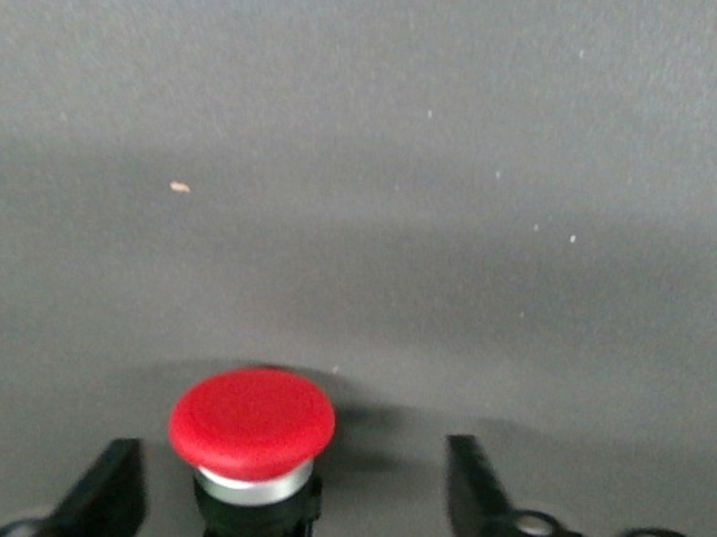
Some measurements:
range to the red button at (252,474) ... 0.131 metres
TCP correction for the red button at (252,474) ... left by 0.008 metres, up by 0.017 metres
